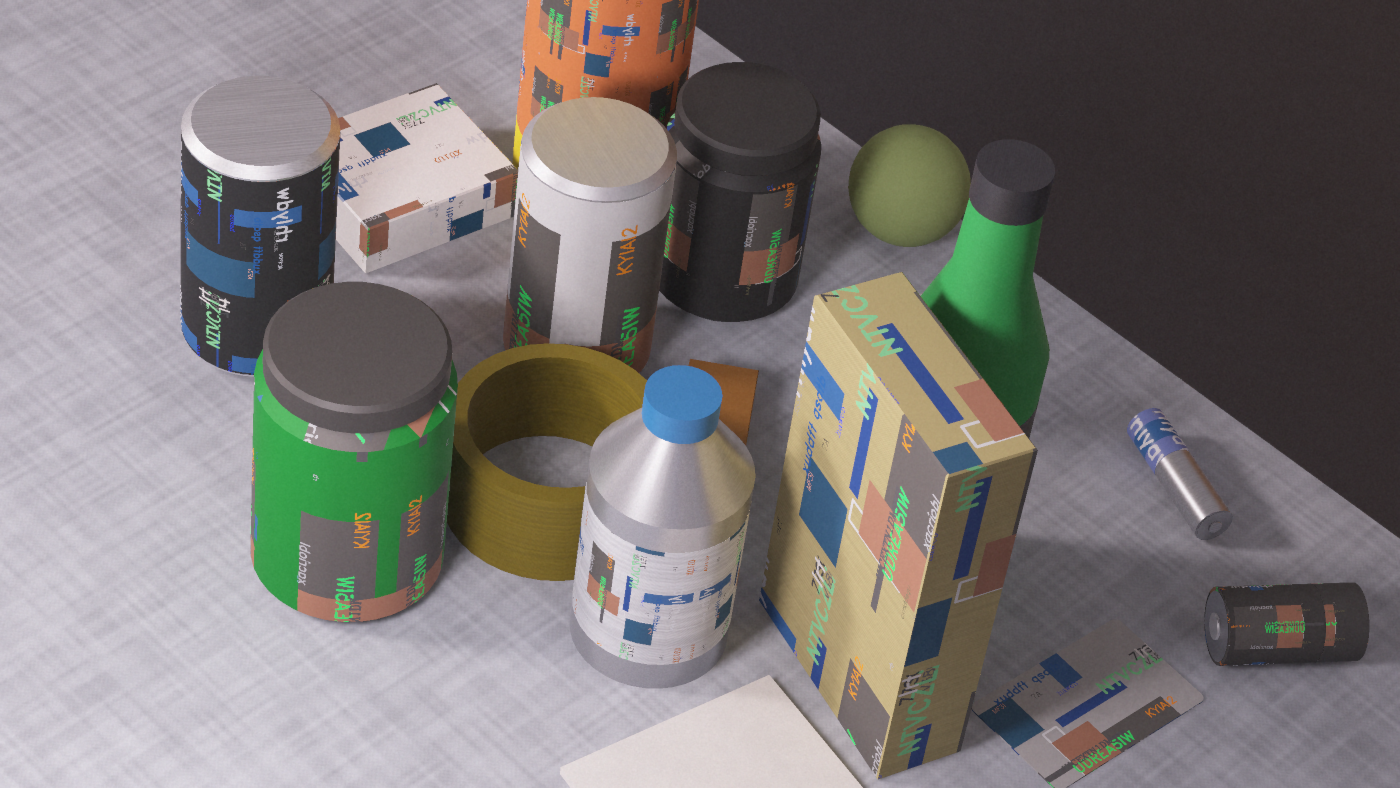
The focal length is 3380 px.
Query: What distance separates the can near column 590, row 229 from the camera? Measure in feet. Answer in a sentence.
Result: It's roughly 4.6 feet from the lens.
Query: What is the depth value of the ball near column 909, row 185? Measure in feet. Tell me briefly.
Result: 5.0 feet, roughly.
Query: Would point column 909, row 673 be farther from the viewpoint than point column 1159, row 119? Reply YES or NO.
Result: NO.
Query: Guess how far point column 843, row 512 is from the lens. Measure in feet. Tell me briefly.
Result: 4.3 feet from the camera.
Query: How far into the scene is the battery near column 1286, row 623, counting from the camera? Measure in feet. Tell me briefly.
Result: 4.6 feet or so.
